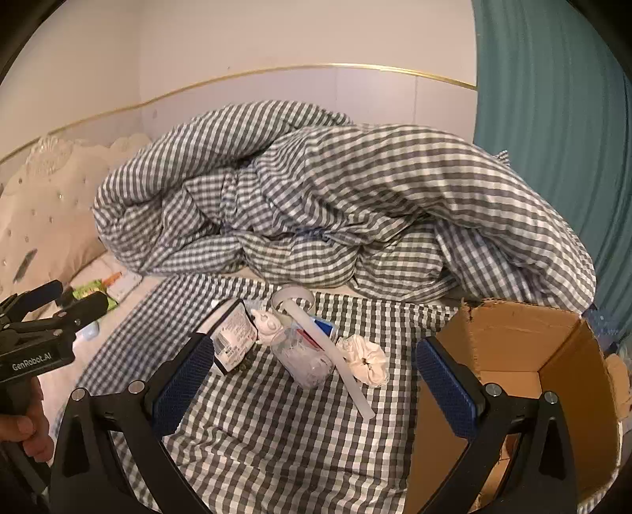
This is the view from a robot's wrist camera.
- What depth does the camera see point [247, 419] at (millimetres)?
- 306 mm, roughly.
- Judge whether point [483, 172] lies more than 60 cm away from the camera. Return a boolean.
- False
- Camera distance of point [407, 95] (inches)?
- I'd say 39.4 in.
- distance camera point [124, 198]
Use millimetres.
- Around 409 mm.
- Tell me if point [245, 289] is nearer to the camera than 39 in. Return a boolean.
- True
